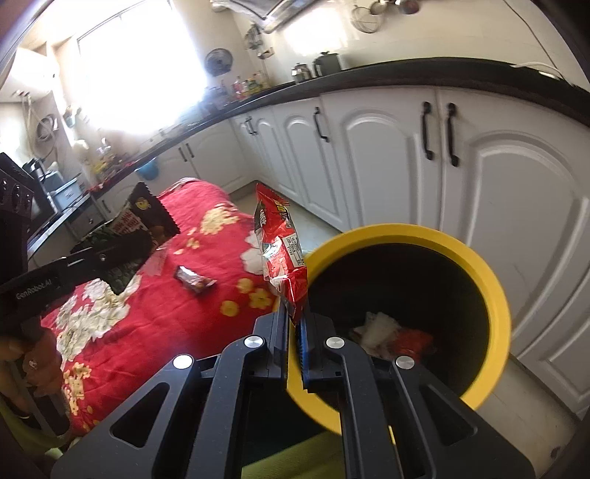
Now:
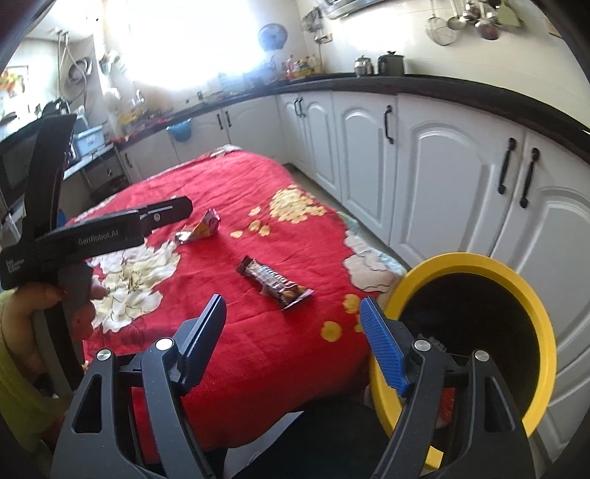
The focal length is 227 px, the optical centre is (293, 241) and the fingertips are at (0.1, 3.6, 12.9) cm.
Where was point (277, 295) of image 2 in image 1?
[193, 288]
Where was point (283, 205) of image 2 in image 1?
[208, 222]
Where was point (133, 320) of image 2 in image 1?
[112, 327]
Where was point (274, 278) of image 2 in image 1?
[191, 276]
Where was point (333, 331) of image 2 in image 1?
[230, 308]
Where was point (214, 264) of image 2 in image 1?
[162, 276]
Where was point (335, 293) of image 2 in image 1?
[231, 280]
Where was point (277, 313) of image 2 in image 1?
[194, 300]
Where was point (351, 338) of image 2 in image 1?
[247, 313]
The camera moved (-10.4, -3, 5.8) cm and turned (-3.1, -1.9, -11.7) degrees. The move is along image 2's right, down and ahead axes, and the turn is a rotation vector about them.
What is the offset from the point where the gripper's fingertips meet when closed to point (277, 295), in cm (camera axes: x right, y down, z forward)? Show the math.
In image 1: (193, 288)
Lens distortion: too large to triangulate
Estimated depth ≈ 19.3 cm
Right of the camera = (x - centre x) × depth / focal length = (277 - 293) × 19.3 / 227 = -1.4 cm
Down from the camera = (y - centre y) × depth / focal length = (295 - 241) × 19.3 / 227 = 4.6 cm
Offset = (right, down, depth) - fingertips = (-1.4, 4.6, 19.3) - (0.1, 3.6, 12.9) = (-1.5, 1.0, 6.4) cm
Between the fingers? no
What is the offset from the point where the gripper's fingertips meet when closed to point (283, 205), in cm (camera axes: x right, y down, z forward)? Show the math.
In image 1: (208, 222)
Lens distortion: too large to triangulate
Estimated depth ≈ 30.6 cm
Right of the camera ≈ -1.4 cm
Down from the camera ≈ -5.0 cm
Offset = (right, down, depth) - fingertips = (-1.4, -5.0, 30.6) - (0.1, 3.6, 12.9) = (-1.5, -8.6, 17.7) cm
Between the fingers? no
